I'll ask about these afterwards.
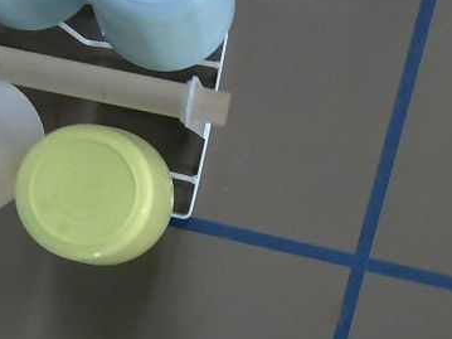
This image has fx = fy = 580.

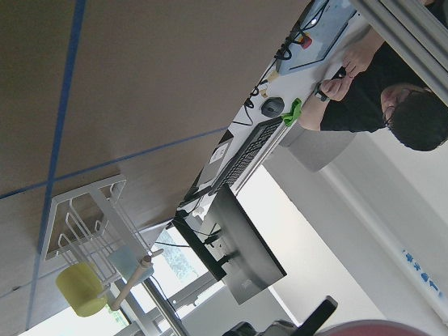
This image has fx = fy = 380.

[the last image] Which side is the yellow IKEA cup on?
left
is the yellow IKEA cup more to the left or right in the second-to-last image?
left
